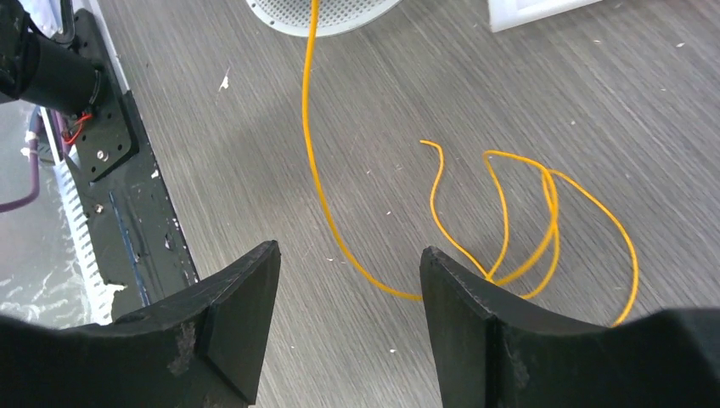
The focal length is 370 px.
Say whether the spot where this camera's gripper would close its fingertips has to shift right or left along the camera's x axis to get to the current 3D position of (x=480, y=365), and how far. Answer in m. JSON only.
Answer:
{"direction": "right", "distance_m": 0.030}

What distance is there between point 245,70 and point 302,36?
0.061 metres

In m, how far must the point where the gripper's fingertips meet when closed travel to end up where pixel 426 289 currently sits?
0.035

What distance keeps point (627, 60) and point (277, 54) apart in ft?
0.842

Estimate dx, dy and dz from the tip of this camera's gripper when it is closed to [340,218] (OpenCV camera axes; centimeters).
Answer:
(-0.8, -1.1, 12.8)

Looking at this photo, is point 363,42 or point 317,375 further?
point 363,42

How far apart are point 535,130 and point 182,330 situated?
0.777 ft

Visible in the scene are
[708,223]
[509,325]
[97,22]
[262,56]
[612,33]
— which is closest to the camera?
[509,325]

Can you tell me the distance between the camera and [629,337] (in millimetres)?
41

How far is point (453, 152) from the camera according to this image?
0.254 meters

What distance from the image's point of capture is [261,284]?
0.124 m

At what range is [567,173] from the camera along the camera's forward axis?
0.746 feet

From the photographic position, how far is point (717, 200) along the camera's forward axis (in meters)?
0.200

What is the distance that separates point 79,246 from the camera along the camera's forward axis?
1.219 feet

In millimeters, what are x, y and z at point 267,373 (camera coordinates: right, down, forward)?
(-68, 127, 283)

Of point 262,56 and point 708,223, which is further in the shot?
point 262,56

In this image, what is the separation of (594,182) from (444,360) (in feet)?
0.574

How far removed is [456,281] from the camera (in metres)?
0.102

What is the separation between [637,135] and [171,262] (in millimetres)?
365

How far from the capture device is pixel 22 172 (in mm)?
421

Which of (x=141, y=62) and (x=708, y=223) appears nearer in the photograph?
(x=708, y=223)

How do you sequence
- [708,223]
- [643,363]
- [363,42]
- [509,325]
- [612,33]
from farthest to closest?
[363,42] → [612,33] → [708,223] → [509,325] → [643,363]

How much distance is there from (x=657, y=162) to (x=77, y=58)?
1.612ft

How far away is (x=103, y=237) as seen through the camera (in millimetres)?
362

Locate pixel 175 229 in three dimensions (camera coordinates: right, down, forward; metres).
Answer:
(-0.164, 0.019, 0.333)

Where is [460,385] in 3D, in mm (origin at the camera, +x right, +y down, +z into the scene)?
(27, 46, 94)

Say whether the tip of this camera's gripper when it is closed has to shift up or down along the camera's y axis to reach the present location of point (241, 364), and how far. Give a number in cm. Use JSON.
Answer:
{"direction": "down", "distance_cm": 2.5}
